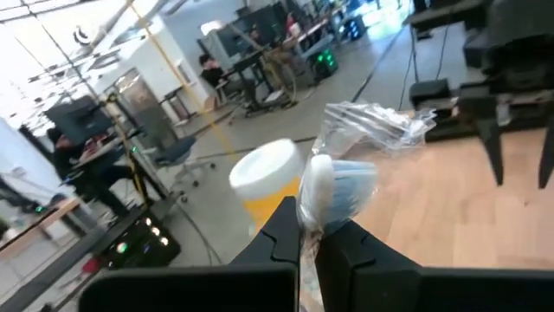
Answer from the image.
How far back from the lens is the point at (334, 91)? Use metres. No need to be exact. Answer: 4.0
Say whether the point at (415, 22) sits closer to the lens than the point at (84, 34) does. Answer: Yep.
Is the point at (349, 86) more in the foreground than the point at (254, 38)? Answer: Yep.
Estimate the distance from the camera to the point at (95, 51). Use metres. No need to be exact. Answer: 5.2
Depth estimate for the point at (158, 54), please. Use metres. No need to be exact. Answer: 5.6
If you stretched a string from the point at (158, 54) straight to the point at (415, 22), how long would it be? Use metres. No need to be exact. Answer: 5.7
